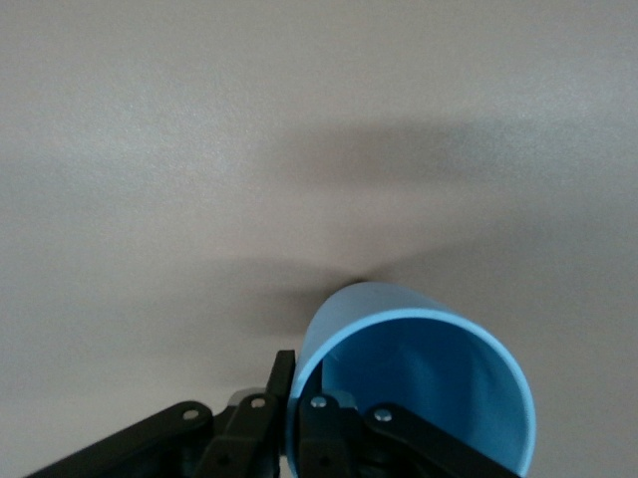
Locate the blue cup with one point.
column 429, row 388

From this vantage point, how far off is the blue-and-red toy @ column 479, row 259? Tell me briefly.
This image doesn't seem to have a blue-and-red toy in it.

